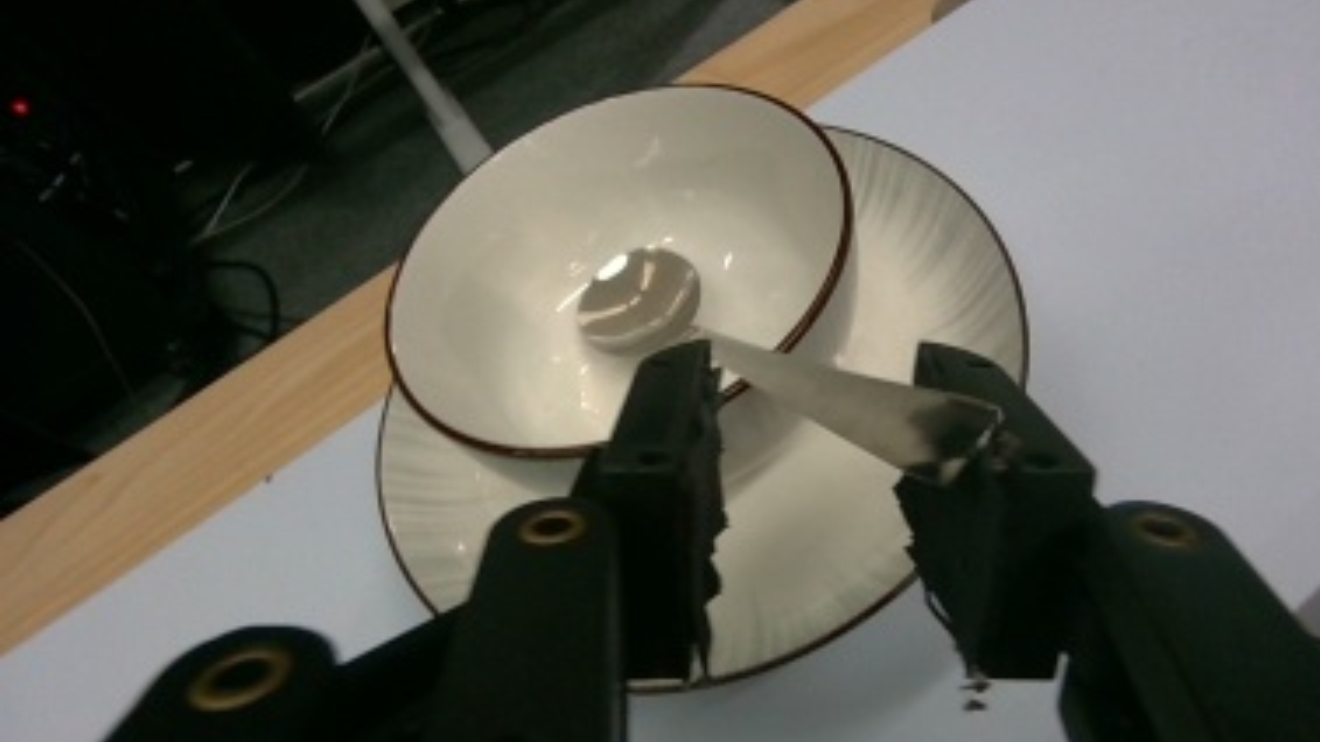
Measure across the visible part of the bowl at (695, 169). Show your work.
Physical size ≈ 11.0 cm
Edges: (398, 369), (835, 155)
Size in pixels = √((835 - 398)² + (369 - 155)²) = 487 px
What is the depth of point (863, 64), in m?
0.337
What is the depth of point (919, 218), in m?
0.219
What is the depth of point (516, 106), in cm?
152.0
